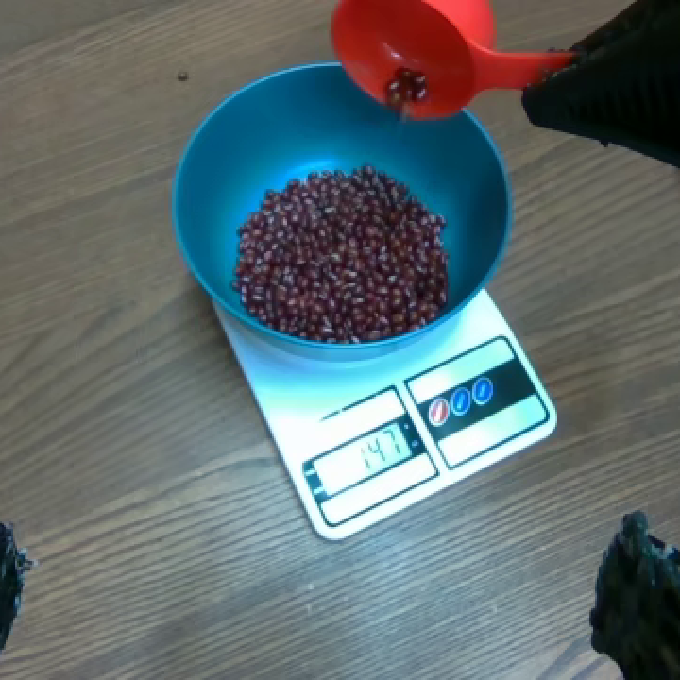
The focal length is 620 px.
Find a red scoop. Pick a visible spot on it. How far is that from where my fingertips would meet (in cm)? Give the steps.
Where the fingertips would meet: at (312, 559), depth ≈ 9.5 cm
Red scoop: at (414, 53), depth ≈ 24.2 cm
Ahead = object depth - fingertip depth = 24.2 - 9.5 = 14.7 cm
Right of the fingertips ≈ 3.9 cm
Down from the fingertips ≈ -14.8 cm
Total distance = √(ahead² + right² + down²) = √(14.7² + 3.9² + (-14.8)²) = 21.2 cm
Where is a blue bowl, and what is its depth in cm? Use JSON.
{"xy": [344, 208], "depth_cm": 36.4}
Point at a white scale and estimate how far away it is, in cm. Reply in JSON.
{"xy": [414, 439], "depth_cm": 34.2}
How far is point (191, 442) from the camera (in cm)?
36.0
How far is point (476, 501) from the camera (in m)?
0.347
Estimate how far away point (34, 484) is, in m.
0.351
